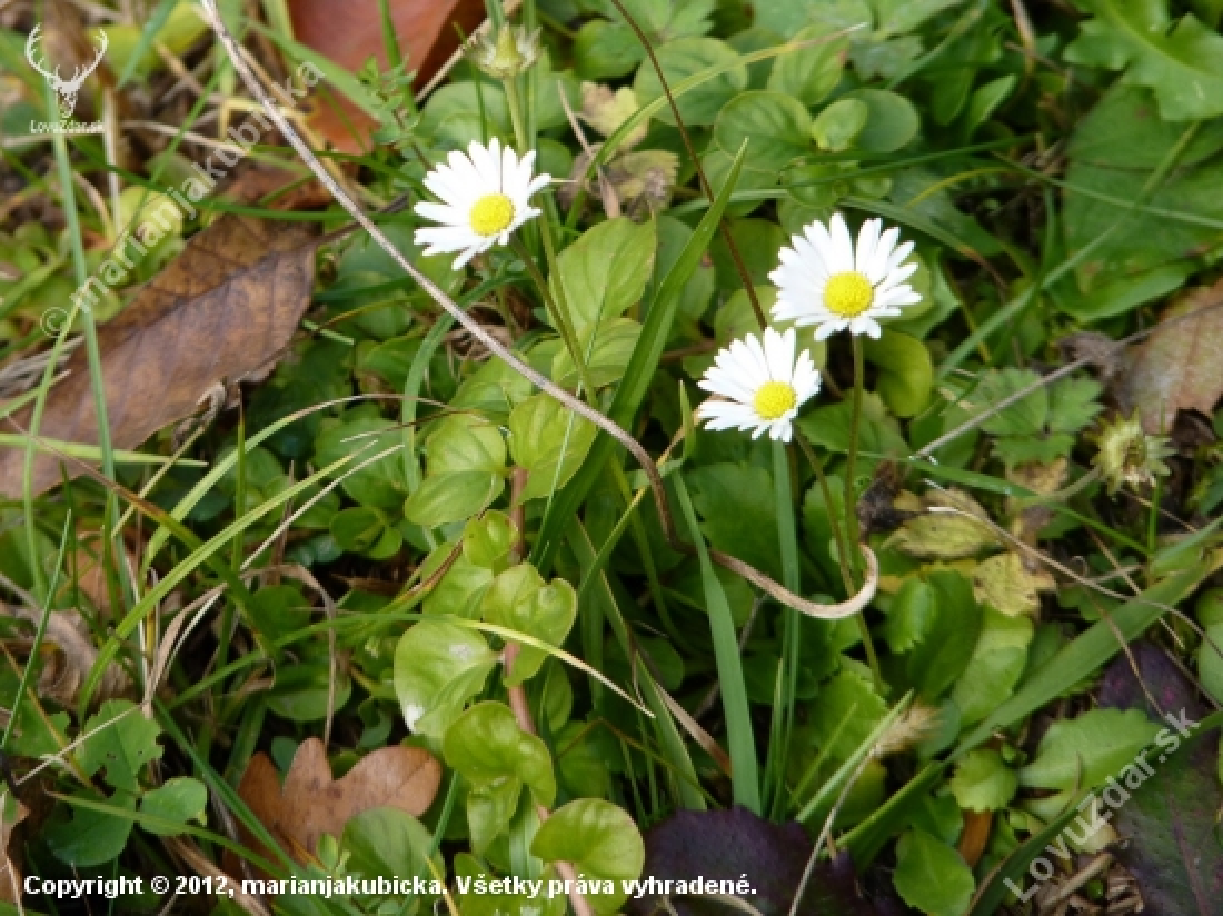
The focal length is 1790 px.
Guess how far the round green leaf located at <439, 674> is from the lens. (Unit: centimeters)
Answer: 27.3 centimeters
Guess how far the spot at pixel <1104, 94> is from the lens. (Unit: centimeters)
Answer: 31.5 centimeters
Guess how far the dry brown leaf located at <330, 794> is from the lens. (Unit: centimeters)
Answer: 28.6 centimeters
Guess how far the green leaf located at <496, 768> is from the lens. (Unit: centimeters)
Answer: 26.7 centimeters
